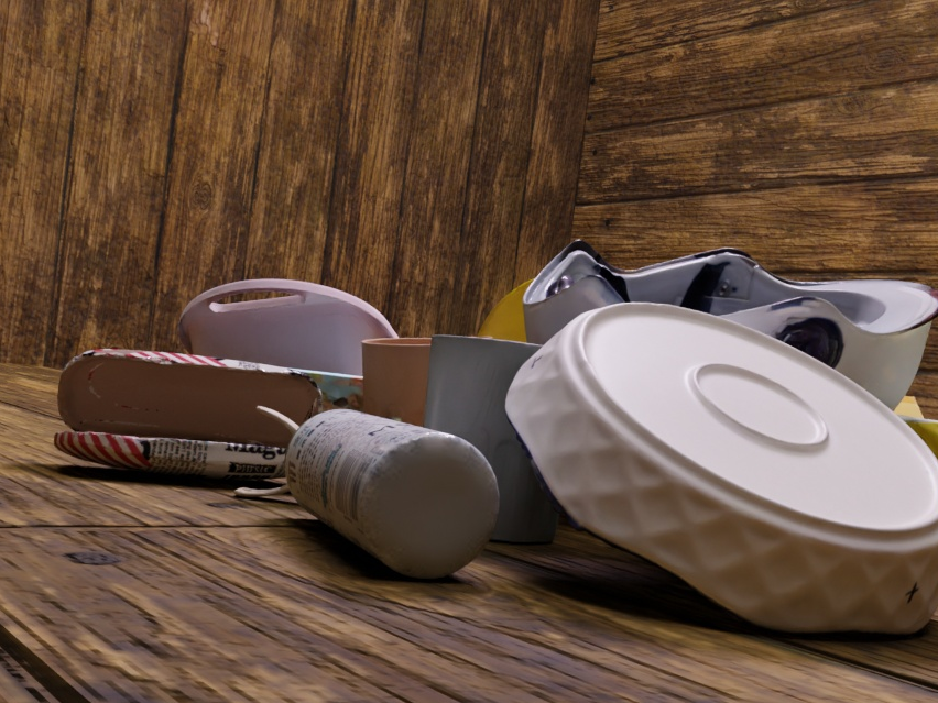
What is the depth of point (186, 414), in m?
0.576
